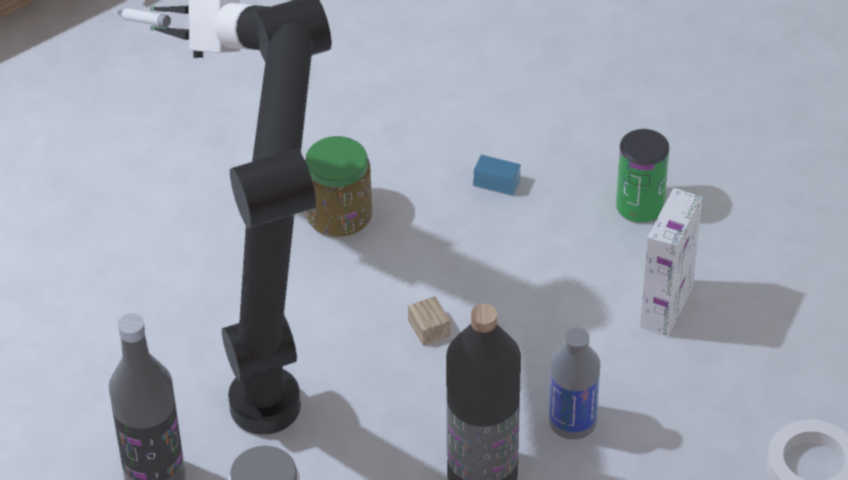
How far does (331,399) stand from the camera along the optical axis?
319.1 cm

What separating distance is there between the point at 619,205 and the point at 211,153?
57.1 centimetres

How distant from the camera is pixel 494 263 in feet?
10.951

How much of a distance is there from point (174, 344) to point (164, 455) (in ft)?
0.844

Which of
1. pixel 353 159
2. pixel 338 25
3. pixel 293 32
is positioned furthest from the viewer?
pixel 338 25

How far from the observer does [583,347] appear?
3.033 m

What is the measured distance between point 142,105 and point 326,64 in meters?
0.269

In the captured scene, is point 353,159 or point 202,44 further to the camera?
point 353,159

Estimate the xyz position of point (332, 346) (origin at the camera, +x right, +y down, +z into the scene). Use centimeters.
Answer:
(-11.8, 13.8, 324.8)

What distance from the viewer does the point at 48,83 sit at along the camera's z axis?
3.571 meters

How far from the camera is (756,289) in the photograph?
3303 mm

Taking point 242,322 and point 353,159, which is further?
point 353,159

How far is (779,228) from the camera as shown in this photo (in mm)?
3373

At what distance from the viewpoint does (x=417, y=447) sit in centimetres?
313.9

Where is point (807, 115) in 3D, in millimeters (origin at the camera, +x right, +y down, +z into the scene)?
(537, -174, 3511)

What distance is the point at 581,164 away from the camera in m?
3.454

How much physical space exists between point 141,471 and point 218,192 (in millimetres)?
522

